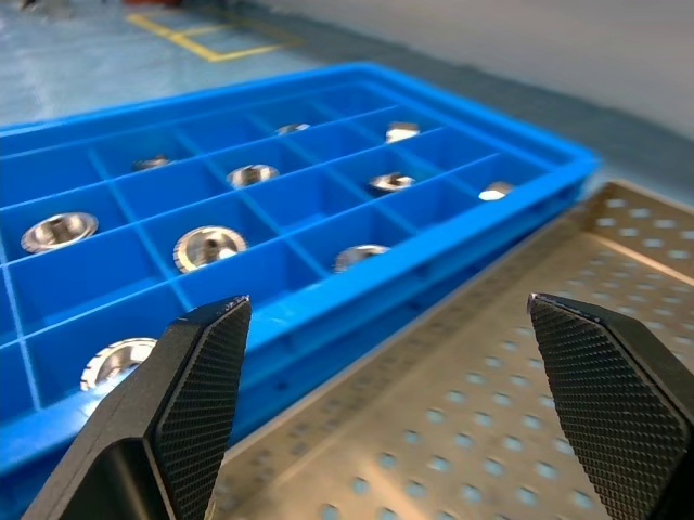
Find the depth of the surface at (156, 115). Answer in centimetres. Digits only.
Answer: 29.1
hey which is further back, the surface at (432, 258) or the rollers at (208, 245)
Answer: rollers at (208, 245)
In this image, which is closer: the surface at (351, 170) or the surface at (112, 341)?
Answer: surface at (112, 341)
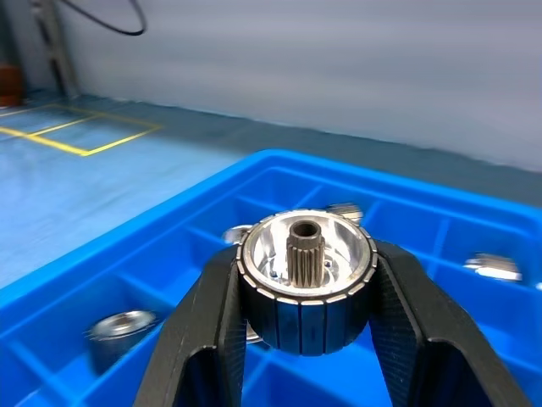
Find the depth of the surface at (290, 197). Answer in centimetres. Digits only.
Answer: 27.4
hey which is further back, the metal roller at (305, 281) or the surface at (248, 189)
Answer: surface at (248, 189)
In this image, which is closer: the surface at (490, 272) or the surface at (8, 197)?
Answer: surface at (490, 272)
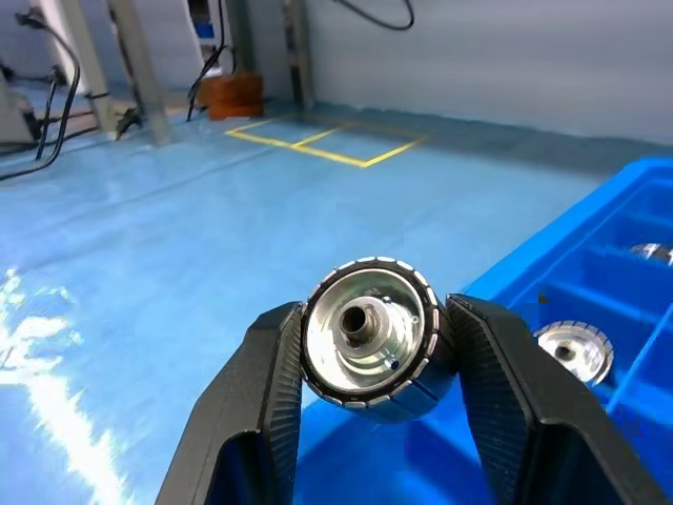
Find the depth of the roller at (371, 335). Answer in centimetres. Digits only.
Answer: 9.5
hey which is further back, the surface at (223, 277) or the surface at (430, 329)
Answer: surface at (223, 277)
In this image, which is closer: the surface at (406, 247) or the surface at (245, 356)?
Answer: surface at (245, 356)
